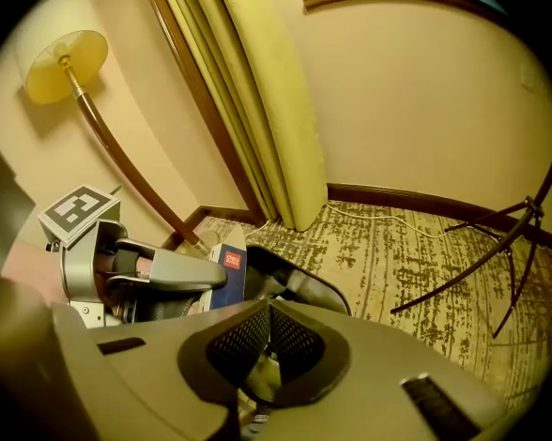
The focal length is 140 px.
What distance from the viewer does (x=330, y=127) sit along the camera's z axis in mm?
552

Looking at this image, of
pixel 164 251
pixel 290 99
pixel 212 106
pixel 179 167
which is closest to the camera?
pixel 164 251

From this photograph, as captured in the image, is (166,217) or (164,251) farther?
(166,217)

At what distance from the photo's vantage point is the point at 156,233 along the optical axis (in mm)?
795

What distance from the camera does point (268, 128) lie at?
0.421m

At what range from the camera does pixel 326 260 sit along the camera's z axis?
1.833 ft

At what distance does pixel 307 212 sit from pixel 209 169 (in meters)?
0.555

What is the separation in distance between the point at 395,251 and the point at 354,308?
29.5cm

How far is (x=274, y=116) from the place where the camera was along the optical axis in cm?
36.8

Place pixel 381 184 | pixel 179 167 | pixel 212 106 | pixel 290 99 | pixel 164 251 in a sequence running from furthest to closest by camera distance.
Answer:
pixel 179 167
pixel 381 184
pixel 212 106
pixel 290 99
pixel 164 251

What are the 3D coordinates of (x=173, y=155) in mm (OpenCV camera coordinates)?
(-662, -436, 752)

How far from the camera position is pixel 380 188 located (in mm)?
627

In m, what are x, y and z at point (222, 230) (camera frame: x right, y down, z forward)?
(-0.356, 0.065, 0.906)

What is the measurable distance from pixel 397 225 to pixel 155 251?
2.690 ft

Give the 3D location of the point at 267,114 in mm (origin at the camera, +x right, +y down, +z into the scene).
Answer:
(-24, -321, 375)

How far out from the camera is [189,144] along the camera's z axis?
0.625 metres

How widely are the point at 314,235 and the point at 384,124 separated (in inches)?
22.56

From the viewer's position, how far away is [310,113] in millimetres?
462

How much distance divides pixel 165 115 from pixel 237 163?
0.502 meters

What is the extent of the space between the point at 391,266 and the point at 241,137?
30.91 inches

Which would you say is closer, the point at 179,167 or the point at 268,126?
the point at 268,126

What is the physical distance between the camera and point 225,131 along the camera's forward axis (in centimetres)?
50.1

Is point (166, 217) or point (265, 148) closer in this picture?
point (265, 148)
